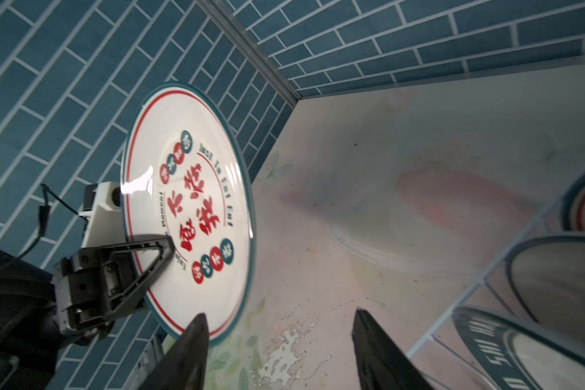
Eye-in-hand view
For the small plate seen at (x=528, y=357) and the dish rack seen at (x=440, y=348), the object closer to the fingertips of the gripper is the small plate.
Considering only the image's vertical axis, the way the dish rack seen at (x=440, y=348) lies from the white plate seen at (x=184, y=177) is down.
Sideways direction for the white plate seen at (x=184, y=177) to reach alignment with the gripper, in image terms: right.
